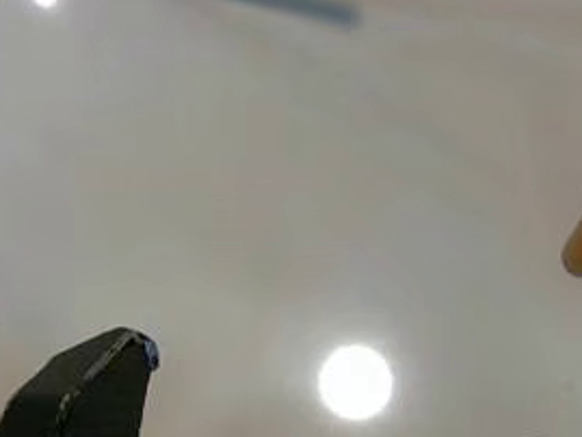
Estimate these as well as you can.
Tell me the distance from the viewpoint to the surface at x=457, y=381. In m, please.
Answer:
Depth: 0.530 m.
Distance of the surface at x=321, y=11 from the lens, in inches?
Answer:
Around 24.4 in.
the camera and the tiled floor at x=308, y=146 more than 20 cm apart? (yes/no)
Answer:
Yes.
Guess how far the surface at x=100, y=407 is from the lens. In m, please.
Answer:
About 0.094 m from the camera.
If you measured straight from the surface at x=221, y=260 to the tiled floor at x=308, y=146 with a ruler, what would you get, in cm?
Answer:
I get 9.6 cm.
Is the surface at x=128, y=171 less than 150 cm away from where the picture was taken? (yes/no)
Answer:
Yes.
